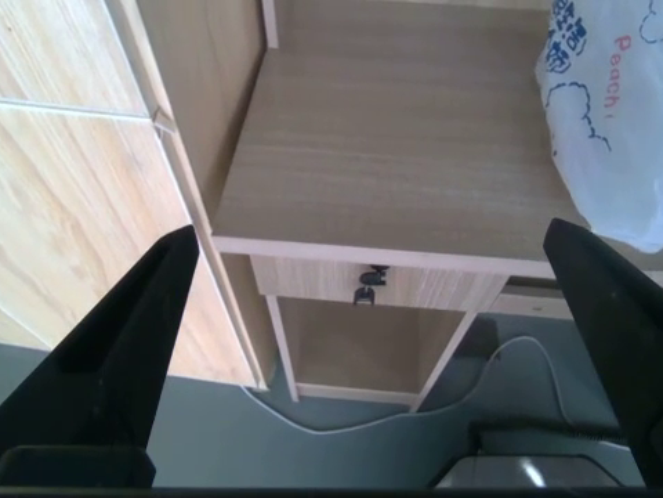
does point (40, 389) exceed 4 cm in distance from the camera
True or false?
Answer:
true
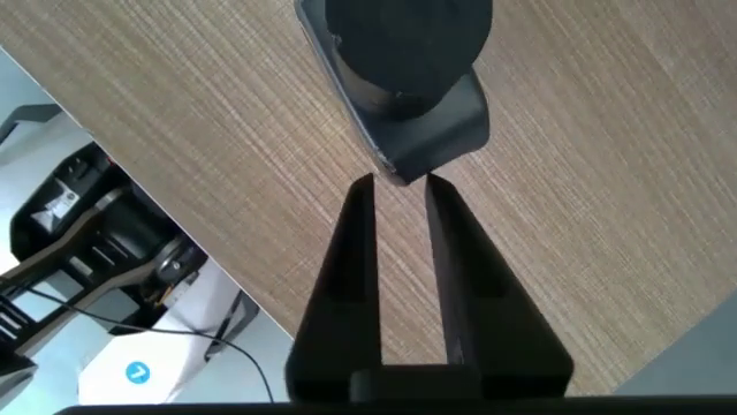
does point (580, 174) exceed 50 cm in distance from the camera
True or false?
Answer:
false
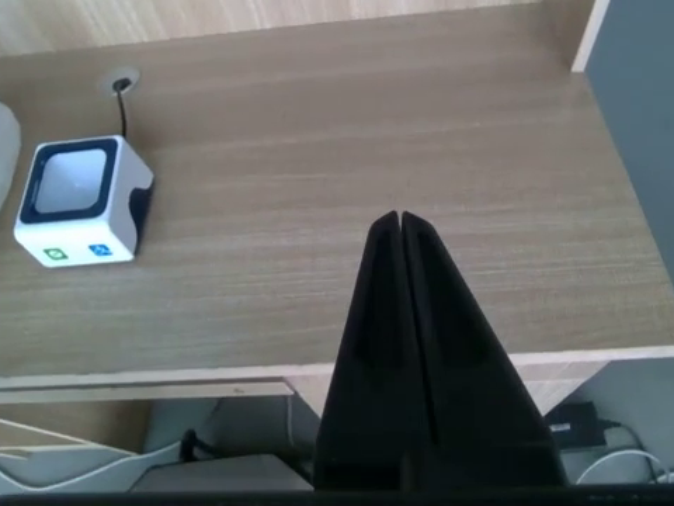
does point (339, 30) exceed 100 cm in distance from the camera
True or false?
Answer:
false
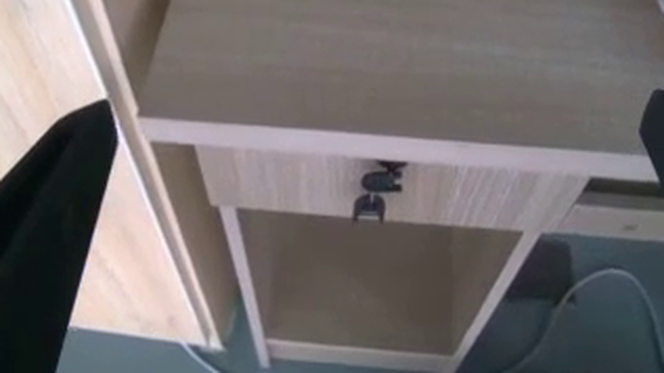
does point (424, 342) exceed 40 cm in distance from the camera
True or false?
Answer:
true
